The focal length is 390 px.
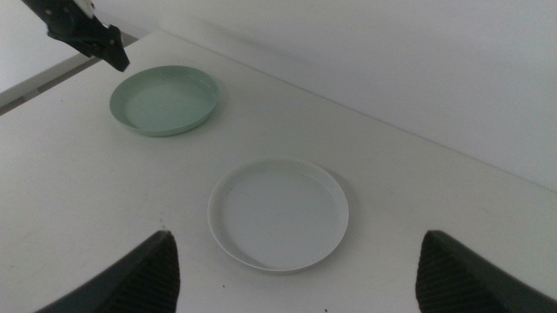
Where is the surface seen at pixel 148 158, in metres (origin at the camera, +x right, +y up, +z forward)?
(-0.201, -0.004, 0.609)

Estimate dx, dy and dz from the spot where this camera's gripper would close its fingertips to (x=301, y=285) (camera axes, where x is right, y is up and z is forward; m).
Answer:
(0.021, -0.126, 0.361)

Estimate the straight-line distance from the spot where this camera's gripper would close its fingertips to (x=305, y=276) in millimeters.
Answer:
389

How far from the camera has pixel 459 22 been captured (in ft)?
1.678

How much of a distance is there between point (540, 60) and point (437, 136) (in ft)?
0.619

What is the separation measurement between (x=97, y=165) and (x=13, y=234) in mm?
140

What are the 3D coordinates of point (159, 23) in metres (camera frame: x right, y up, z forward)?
(-0.262, 0.293, 0.870)

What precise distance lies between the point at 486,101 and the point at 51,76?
77.3cm

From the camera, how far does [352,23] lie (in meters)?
0.596

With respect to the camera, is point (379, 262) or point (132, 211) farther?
point (132, 211)

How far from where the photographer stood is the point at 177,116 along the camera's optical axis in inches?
26.40

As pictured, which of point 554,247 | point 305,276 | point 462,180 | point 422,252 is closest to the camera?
point 422,252

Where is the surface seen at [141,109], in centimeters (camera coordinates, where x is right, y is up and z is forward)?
(-23.7, 8.1, 68.1)

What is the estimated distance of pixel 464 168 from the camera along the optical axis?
2.005ft

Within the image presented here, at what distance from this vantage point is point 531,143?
0.560 m

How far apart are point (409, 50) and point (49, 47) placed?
0.697 m

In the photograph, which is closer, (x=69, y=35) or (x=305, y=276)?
(x=305, y=276)

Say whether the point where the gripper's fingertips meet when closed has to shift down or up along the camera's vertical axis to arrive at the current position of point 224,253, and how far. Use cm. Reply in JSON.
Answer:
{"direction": "down", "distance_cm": 9.3}

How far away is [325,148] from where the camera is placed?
0.632m

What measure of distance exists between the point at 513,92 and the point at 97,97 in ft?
2.160

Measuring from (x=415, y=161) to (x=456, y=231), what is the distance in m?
0.126

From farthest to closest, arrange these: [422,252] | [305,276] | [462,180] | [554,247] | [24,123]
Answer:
[24,123] → [462,180] → [554,247] → [305,276] → [422,252]

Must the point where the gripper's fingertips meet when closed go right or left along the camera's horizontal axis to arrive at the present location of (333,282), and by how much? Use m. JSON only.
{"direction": "right", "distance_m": 0.061}

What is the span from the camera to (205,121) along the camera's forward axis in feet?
2.198

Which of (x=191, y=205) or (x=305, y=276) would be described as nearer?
(x=305, y=276)

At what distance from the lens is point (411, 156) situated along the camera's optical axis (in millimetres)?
625

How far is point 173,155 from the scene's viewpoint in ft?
2.016
